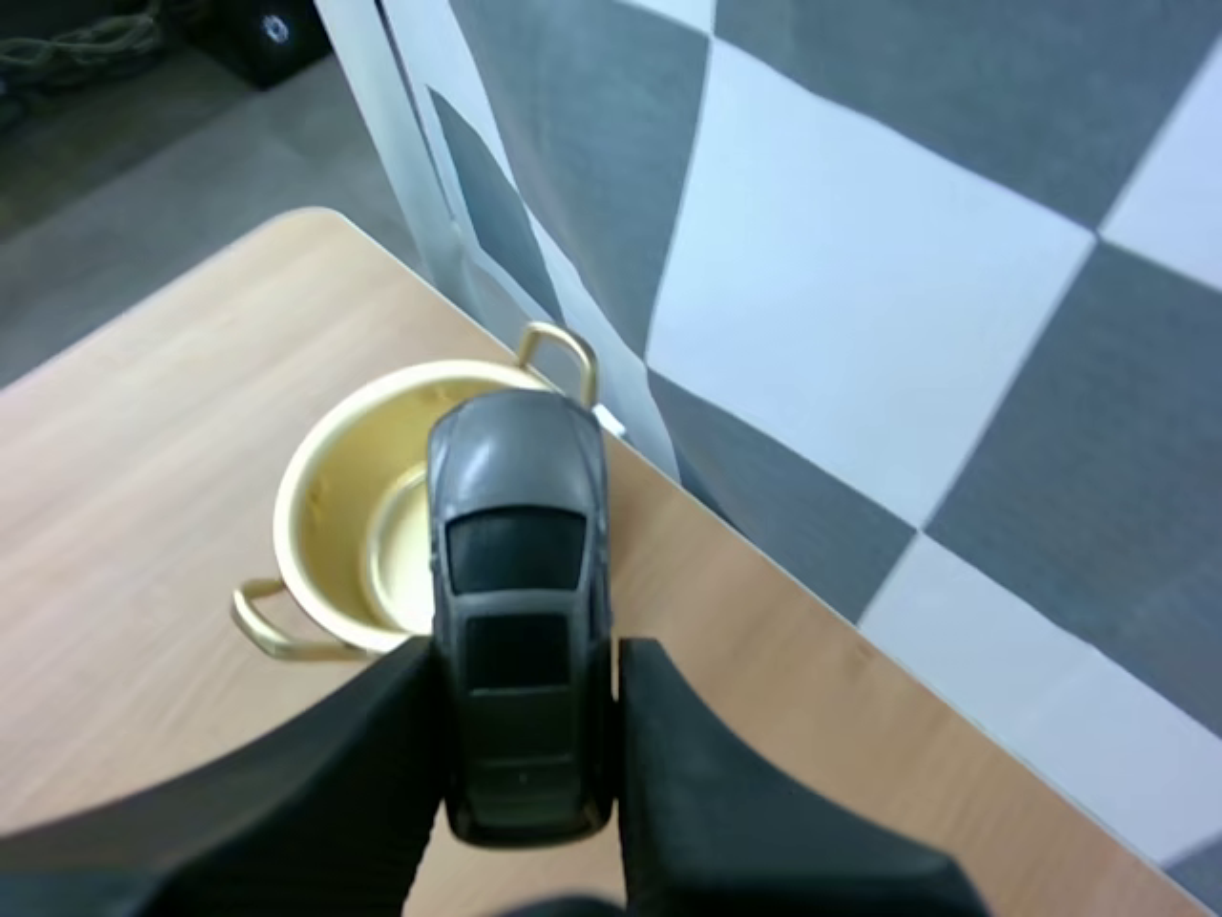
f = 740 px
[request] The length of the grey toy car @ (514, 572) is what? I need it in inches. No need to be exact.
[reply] Approx. 3 inches.
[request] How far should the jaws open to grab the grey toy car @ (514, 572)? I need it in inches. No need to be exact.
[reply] Approx. 1 inch.
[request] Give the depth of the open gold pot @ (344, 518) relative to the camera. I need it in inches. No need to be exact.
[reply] Approx. 16 inches.
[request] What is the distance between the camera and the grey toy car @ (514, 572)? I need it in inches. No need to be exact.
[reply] Approx. 4 inches.
